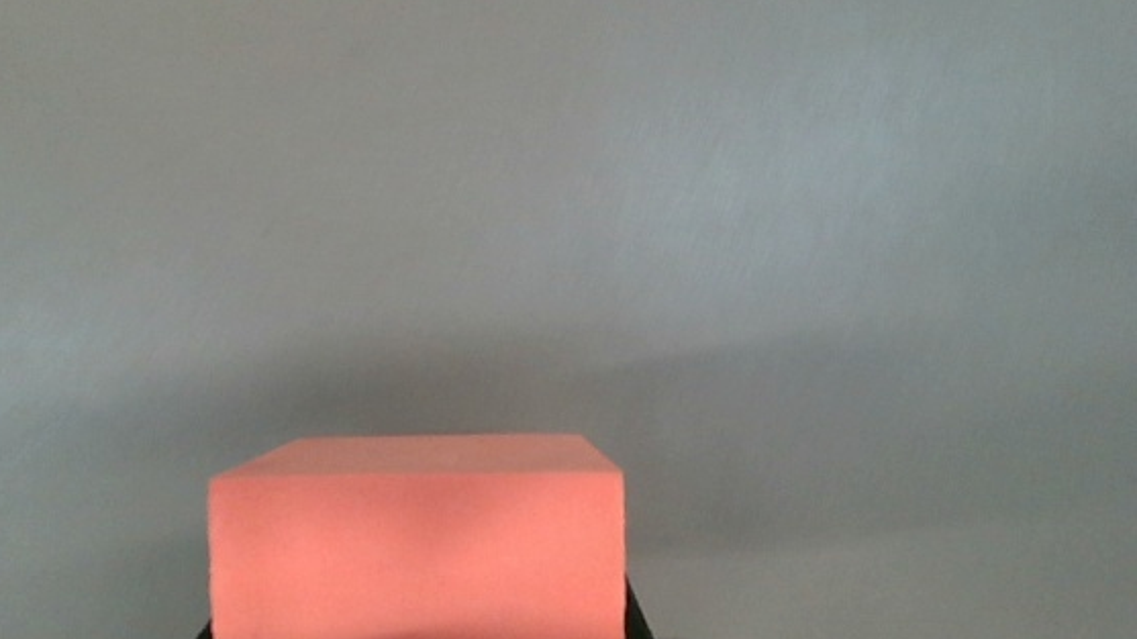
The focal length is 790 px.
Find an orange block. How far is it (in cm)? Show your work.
Location: (417, 593)
Opposite edges: (213, 611), (623, 611)
Size in pixels = 623 − 213 = 410 px
Actual size ≈ 6.1 cm
Depth = focal length × actual size / size in pixels = 790 × 6.1 / 410 = 11.8 cm
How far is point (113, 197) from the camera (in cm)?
27.1
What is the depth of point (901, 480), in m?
0.248
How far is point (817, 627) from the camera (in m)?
0.252
